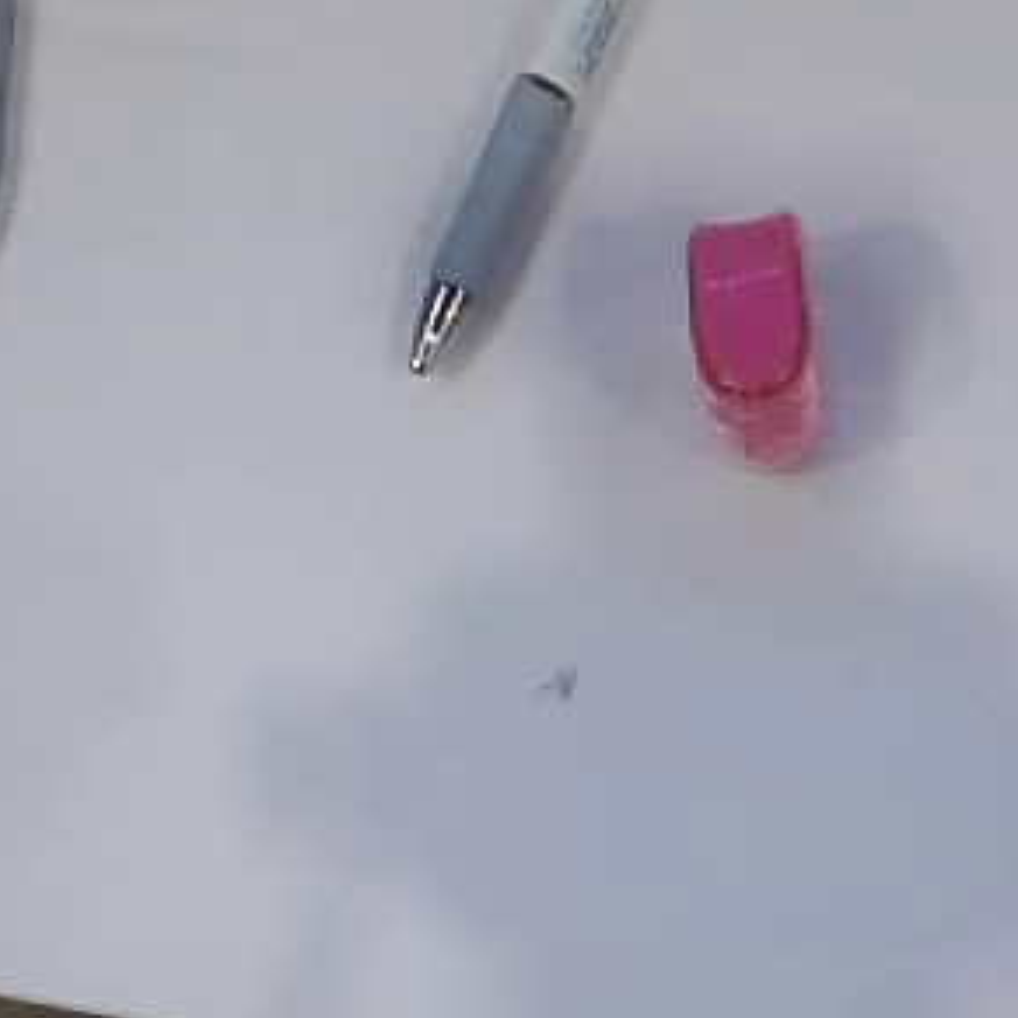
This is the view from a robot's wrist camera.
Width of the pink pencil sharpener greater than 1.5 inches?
Nope

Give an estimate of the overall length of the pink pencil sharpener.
1.6 inches

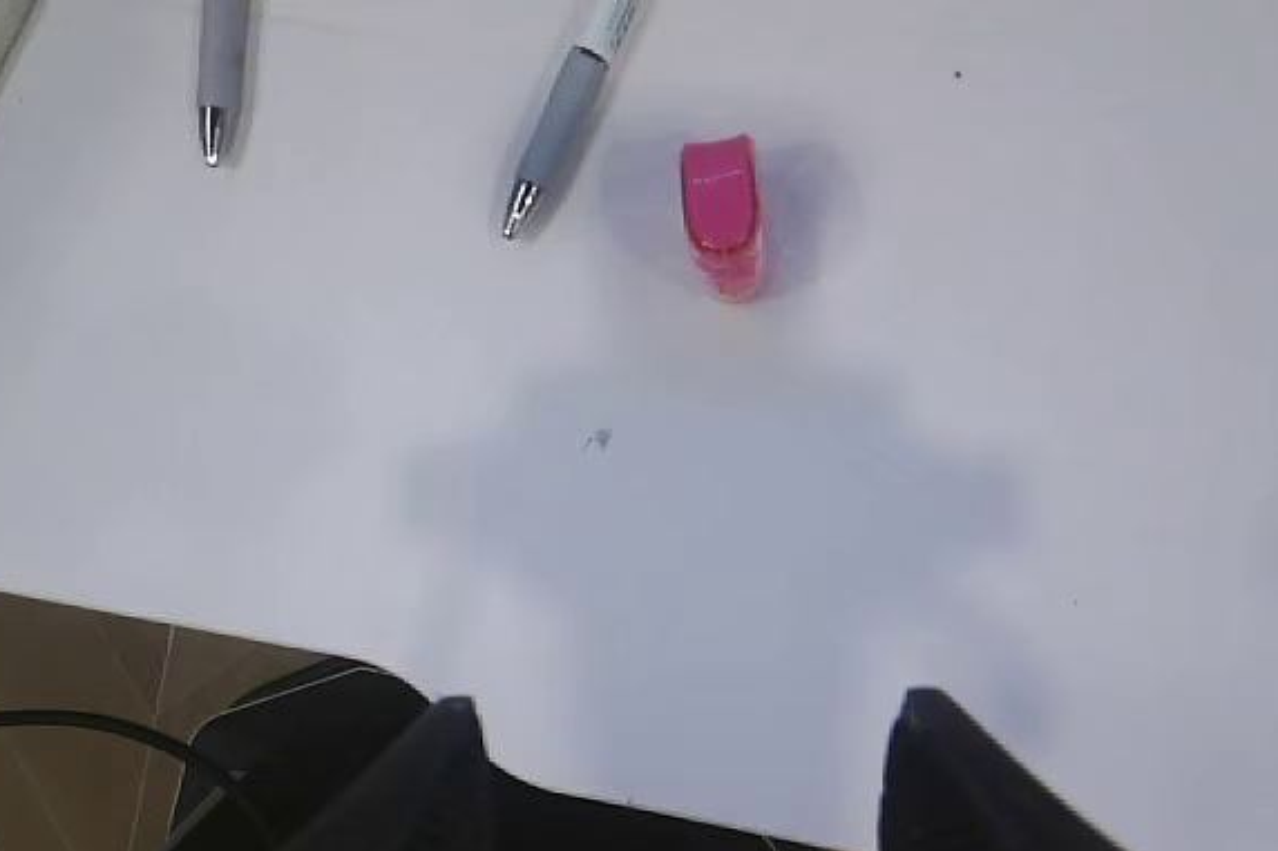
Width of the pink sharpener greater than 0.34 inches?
Yep

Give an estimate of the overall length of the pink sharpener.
1.6 inches

